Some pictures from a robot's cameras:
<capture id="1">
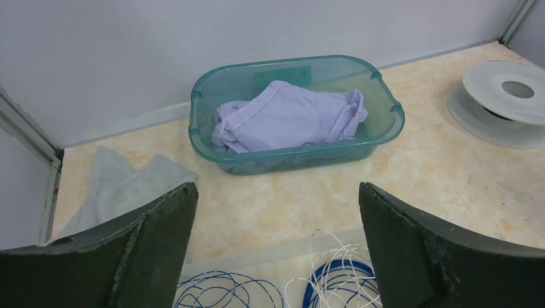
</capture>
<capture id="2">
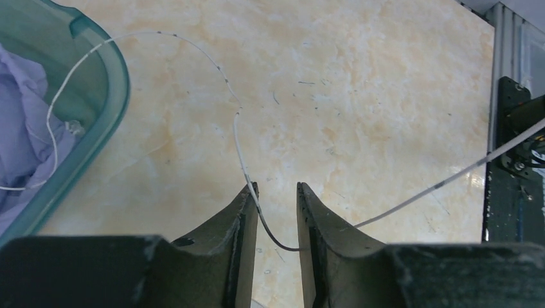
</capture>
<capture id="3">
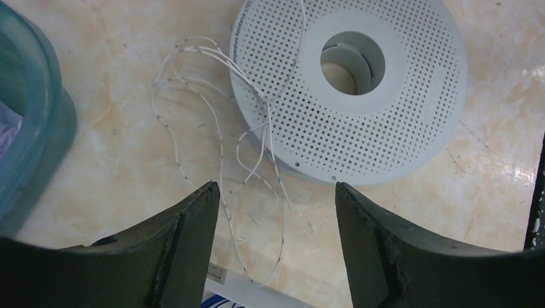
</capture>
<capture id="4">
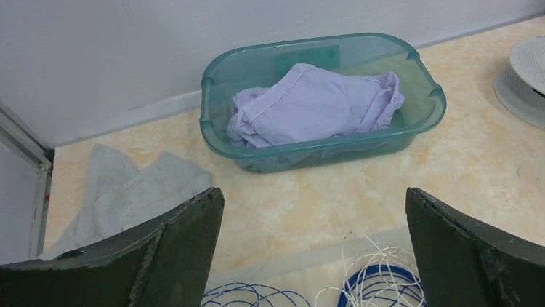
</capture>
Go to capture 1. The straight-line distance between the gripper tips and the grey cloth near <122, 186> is 41.3 cm.
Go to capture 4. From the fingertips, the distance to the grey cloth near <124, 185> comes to 42.0 cm.
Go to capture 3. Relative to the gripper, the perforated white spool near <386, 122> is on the right.
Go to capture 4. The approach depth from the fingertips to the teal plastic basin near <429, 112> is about 27.6 cm.
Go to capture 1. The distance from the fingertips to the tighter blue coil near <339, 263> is 29.0 cm.
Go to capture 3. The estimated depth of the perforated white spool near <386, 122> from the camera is 22.1 cm.
